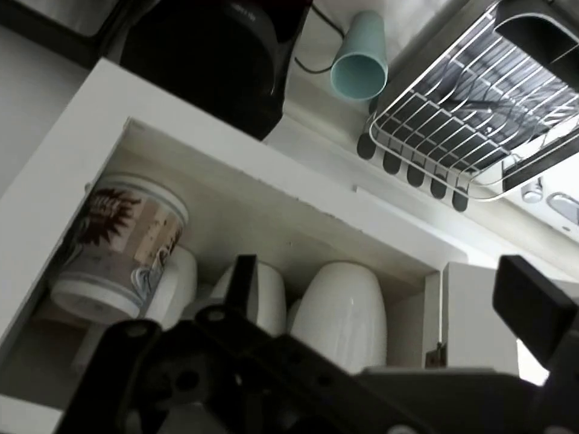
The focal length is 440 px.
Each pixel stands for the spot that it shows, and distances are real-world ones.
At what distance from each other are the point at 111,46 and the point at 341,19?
1.246ft

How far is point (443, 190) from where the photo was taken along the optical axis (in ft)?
3.133

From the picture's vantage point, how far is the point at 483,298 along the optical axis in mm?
397

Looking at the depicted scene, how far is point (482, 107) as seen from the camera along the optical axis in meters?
0.802

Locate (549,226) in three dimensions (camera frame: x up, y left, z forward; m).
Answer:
(-0.024, -0.654, 1.108)

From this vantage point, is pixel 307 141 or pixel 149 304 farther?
pixel 307 141

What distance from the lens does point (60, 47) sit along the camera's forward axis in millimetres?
607

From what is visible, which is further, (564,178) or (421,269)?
(564,178)

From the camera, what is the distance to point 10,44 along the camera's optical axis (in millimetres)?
658

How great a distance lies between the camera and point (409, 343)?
1.485 ft

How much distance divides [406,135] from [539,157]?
256 mm

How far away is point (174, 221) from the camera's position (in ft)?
1.319

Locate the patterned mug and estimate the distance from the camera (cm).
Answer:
(122, 240), 37.2 cm

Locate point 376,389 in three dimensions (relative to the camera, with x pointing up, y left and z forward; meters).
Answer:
(-0.036, -0.018, 0.091)

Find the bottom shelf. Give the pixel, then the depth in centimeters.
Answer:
[248, 205], 38.3 centimeters

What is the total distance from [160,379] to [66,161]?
0.801 feet

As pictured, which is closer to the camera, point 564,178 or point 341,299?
point 341,299

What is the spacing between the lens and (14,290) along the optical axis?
10.29 inches

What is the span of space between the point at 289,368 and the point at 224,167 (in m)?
0.281
